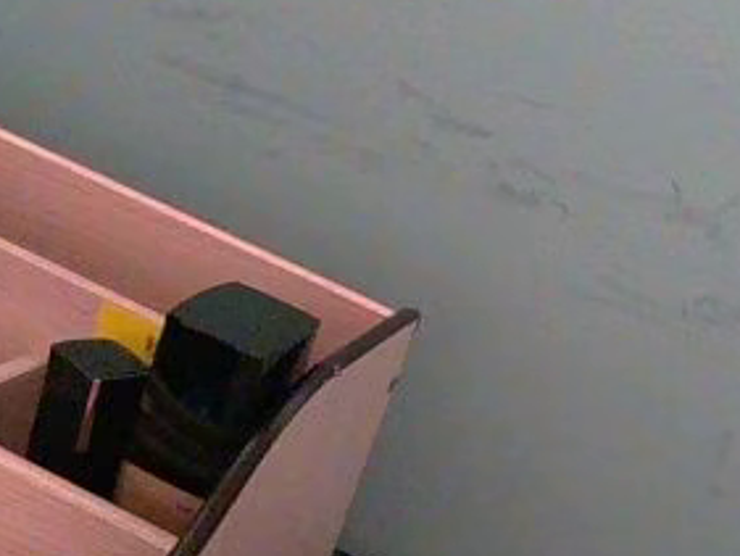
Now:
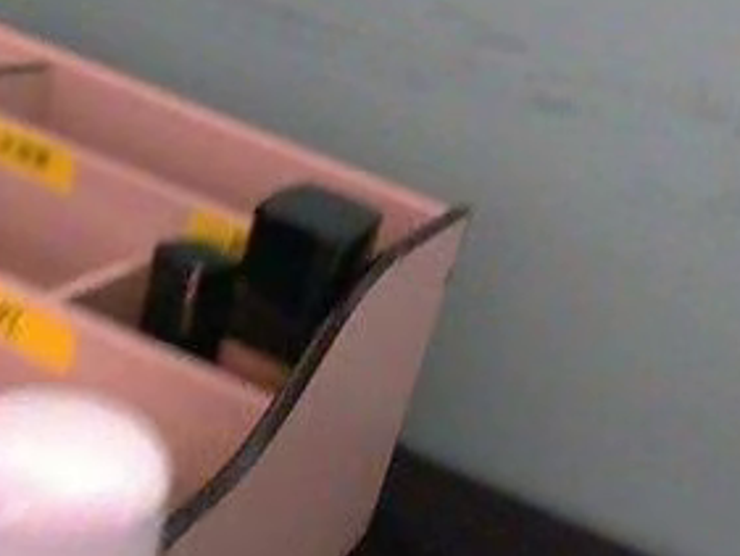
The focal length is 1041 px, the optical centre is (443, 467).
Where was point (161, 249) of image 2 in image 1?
[58, 352]
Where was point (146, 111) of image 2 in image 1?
[63, 185]
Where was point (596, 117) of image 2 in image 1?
[561, 211]
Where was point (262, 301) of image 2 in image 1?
[173, 417]
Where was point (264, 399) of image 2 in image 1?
[167, 539]
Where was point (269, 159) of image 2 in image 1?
[198, 249]
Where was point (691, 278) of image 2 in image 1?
[658, 386]
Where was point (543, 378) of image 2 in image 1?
[496, 485]
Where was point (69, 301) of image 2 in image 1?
out of view
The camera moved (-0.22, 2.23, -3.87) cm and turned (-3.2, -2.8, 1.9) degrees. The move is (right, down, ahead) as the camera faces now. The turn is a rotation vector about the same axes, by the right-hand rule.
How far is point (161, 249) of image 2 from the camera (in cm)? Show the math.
Same point in image 1: (58, 352)
Lens distortion: small
With the camera's turn undone = (58, 352) rotated by (3.2, 2.8, -1.9) degrees = (108, 307)
Disparity in y = 307 - 249 = 58 px
Pixels from centre = 307 - 467 = -160 px
Depth = (focal length * move down - pixels from centre * move ahead) / disparity = (1041 * 2.23 - (-160) * (-3.87)) / 58 = (2321.43 - 619.2) / 58 = 1702.23 / 58 = 29.3 cm
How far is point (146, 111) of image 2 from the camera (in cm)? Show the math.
Same point in image 1: (63, 185)
Lens distortion: small
With the camera's turn undone = (63, 185) rotated by (3.2, 2.8, -1.9) degrees = (104, 139)
Disparity in x = 104 - 146 = -42 px
Pixels from centre = 104 - 443 = -339 px
Depth = (focal length * move right - pixels from centre * move ahead) / disparity = (1041 * (-0.22) - (-339) * (-3.87)) / (-42) = (-229.02 - 1311.93) / (-42) = -1540.95 / (-42) = 36.7 cm
